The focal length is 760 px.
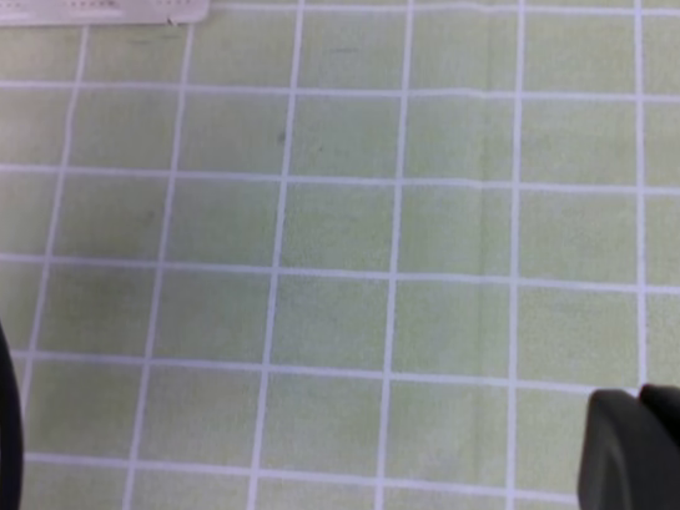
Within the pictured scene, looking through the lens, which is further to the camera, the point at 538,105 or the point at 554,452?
the point at 538,105

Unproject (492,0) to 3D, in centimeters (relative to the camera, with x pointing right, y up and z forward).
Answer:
(6.4, 10.6, 32.4)

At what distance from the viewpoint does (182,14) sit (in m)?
0.332

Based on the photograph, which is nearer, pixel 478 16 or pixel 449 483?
pixel 449 483

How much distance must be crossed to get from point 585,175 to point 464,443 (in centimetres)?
11.5

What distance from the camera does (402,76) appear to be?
1.046 ft

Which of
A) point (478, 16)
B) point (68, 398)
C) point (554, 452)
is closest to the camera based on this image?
point (554, 452)

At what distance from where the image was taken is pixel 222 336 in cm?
29.7

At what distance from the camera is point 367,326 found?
0.960 ft

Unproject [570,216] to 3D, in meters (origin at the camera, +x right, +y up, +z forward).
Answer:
(0.090, 0.015, 0.296)

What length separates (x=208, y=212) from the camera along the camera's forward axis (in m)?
0.312

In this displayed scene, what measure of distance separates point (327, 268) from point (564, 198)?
9.7cm

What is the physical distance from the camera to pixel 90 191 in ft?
1.047

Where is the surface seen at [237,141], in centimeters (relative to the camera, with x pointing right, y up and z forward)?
(-4.3, 4.7, 31.9)

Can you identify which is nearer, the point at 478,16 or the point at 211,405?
the point at 211,405

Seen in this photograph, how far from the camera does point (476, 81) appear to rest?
0.315 meters

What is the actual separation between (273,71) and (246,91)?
0.014 meters

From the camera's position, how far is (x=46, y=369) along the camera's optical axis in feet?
0.986

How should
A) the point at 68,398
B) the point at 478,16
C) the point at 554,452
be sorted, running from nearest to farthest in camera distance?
the point at 554,452 < the point at 68,398 < the point at 478,16

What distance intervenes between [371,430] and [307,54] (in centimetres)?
15.9

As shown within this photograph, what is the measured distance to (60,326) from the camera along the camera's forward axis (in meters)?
0.305

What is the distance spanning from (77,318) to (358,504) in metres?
0.133

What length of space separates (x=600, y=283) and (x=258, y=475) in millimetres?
148
